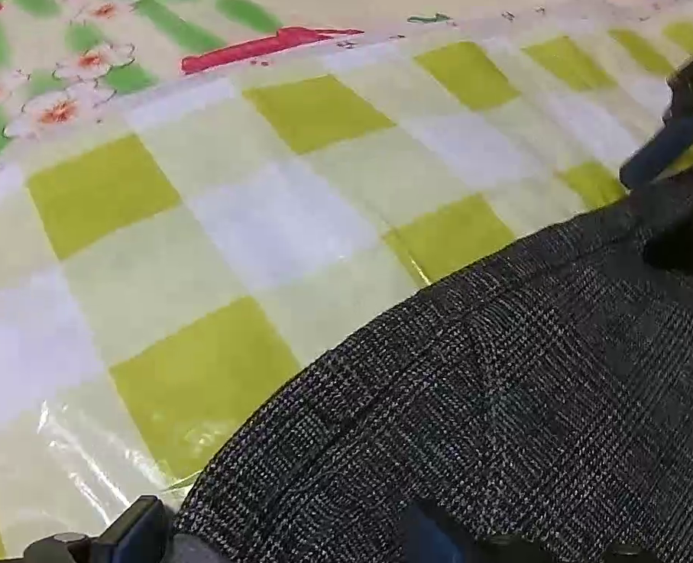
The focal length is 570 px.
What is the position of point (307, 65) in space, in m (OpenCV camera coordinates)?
(-0.019, -0.119, 0.297)

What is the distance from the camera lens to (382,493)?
5.04 inches

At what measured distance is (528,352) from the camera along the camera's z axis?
0.161 meters

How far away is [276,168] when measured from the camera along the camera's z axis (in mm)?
234

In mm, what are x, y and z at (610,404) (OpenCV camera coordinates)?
(79, 33, 154)

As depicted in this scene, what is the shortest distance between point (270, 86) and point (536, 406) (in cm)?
20.4

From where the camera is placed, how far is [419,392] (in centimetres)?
14.7

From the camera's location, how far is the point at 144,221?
0.212 meters

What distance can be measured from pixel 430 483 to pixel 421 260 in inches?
3.65

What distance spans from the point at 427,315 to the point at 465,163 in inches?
4.26

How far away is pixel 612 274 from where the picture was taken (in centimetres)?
18.8

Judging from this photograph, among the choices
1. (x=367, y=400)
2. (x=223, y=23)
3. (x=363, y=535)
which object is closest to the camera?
(x=363, y=535)

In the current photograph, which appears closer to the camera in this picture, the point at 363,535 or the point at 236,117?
the point at 363,535

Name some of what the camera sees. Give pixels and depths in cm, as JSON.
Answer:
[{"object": "green-and-white checked plastic sheet", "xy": [139, 274], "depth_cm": 19.5}, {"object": "floral blanket", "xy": [122, 1], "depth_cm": 36.7}]

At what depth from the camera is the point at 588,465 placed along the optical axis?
0.463 feet

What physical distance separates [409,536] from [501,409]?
0.047m

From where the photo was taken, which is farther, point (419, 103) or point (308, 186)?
point (419, 103)

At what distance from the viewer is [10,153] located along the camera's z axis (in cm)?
24.0
